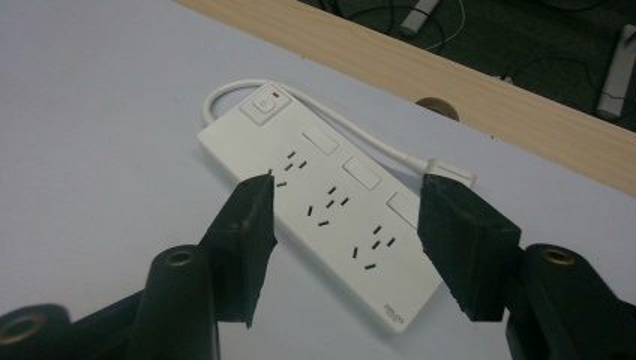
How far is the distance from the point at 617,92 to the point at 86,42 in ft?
4.861

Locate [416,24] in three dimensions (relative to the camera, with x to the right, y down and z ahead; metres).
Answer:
(0.376, -0.590, 1.236)

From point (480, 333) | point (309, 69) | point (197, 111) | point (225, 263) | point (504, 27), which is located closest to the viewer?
point (225, 263)

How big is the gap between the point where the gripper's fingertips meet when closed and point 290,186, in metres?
0.137

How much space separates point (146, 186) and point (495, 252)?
271mm

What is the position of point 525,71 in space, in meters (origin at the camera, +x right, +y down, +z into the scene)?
(0.752, -0.391, 1.168)

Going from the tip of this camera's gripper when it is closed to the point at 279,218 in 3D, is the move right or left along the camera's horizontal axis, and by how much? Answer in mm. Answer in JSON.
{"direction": "left", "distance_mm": 36}

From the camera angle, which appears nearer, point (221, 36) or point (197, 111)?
point (197, 111)

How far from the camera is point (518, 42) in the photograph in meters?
1.228

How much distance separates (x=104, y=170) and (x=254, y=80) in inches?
6.10

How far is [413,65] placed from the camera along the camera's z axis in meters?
0.365

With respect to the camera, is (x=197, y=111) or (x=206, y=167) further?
(x=197, y=111)

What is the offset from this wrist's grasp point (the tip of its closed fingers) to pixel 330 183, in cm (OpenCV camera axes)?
(0.1, -0.3, 13.5)

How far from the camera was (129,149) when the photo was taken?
0.287m

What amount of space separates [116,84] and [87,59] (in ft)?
0.169

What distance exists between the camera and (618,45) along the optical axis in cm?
120.1

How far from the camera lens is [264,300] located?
0.234m

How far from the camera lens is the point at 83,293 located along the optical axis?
234mm

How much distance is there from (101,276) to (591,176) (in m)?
0.430

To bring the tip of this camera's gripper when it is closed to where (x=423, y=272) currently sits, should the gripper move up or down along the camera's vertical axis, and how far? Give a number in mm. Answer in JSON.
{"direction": "down", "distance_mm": 56}

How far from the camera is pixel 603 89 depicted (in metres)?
1.112

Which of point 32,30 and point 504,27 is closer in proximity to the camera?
point 32,30

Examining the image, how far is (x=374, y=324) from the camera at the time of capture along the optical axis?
0.228 m

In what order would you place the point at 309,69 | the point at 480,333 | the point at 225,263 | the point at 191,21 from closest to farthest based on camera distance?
the point at 225,263 → the point at 480,333 → the point at 309,69 → the point at 191,21

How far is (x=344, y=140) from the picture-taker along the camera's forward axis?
26.5cm

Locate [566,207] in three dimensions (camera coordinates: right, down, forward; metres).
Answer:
(0.205, 0.023, 0.266)

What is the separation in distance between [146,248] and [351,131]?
7.39 inches
